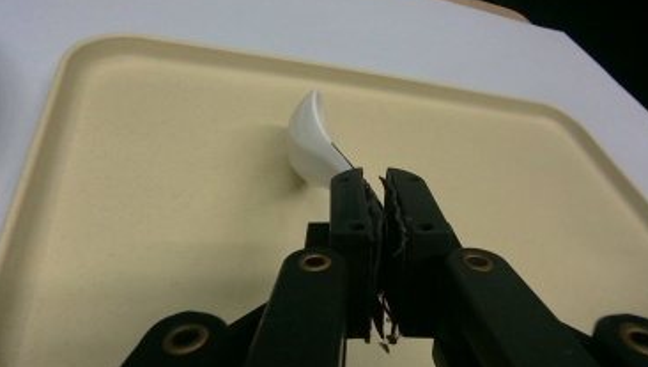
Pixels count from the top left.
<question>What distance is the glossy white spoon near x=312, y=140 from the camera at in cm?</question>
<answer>16.1cm</answer>
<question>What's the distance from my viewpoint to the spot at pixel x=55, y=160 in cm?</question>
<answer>16.2cm</answer>
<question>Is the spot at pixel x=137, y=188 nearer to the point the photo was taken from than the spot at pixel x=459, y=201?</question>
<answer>yes</answer>
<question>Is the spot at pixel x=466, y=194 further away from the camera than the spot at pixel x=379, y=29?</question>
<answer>no</answer>
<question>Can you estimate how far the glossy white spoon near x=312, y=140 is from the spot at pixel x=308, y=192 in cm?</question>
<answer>4.2cm</answer>
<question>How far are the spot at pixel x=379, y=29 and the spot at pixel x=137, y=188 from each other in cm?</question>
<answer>27.2cm</answer>
